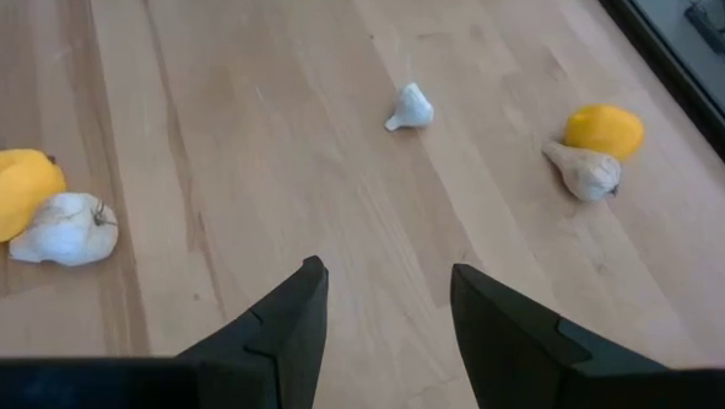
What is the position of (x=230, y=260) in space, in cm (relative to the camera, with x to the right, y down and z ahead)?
(-9.2, 3.9, 27.2)

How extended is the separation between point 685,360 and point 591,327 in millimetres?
76

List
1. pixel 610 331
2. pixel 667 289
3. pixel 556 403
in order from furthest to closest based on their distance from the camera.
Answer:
pixel 667 289
pixel 610 331
pixel 556 403

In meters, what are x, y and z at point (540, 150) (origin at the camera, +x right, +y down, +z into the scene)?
(0.162, -0.049, 0.364)

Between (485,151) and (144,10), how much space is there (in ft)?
1.077

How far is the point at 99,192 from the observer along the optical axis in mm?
275

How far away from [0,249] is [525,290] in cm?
36.2

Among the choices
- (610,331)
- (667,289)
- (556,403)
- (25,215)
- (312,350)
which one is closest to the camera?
(556,403)

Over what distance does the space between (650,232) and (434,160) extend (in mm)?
200

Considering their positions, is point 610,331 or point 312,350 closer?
point 312,350

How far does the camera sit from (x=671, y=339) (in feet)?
1.006

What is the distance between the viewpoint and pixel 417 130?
1.142 feet

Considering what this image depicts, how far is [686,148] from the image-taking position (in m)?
0.399

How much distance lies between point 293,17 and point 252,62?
0.069 m

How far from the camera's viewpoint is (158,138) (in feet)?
0.988

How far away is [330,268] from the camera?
283 millimetres

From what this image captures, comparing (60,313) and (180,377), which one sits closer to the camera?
(180,377)

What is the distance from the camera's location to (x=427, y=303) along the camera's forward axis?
0.284 m

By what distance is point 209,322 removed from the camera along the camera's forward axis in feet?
0.832

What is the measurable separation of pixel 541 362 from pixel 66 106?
1.183 feet

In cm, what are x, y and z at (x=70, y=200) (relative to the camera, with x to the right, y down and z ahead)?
(-17.4, -0.2, 23.2)

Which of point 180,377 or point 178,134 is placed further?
point 178,134

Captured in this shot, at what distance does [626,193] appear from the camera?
36.0cm
